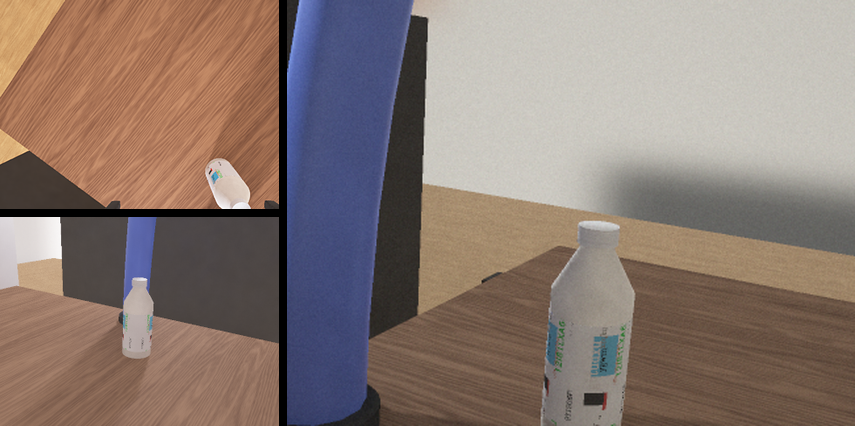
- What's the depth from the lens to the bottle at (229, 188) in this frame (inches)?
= 14.1
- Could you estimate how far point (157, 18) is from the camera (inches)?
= 18.5
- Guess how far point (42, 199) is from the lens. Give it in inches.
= 31.5
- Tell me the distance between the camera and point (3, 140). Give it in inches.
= 57.9
